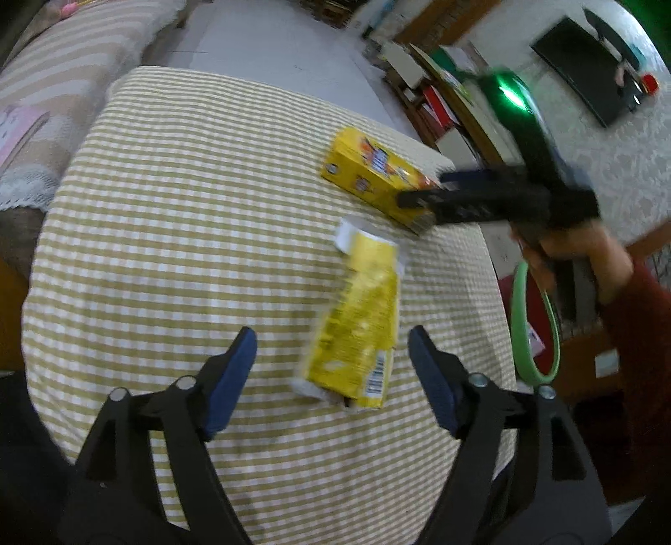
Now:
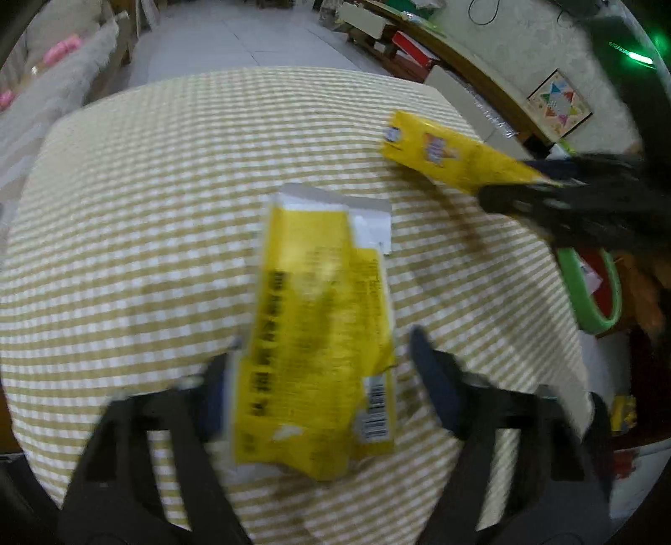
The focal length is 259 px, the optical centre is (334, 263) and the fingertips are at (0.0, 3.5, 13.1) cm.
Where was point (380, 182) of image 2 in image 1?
[394, 228]
